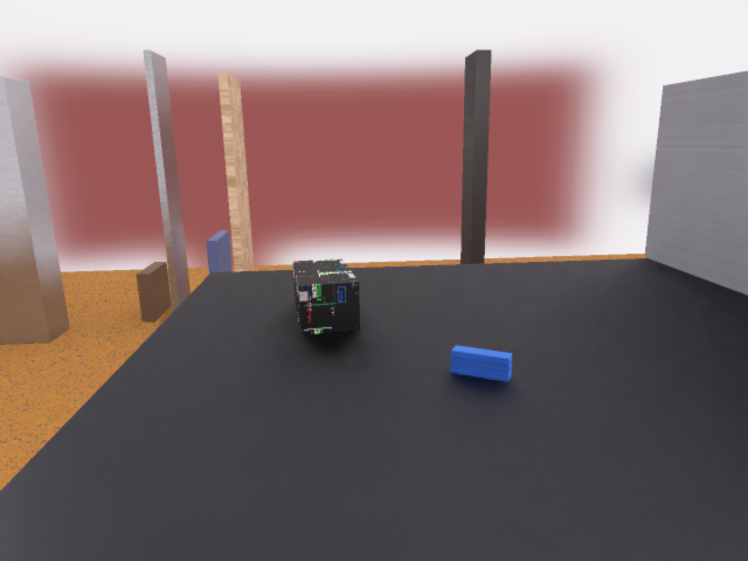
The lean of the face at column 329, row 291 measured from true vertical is 0 deg.
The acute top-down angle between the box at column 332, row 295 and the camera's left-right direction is 79 deg.
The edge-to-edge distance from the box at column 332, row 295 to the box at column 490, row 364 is 158mm.
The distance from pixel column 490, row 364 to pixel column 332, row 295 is 222mm.
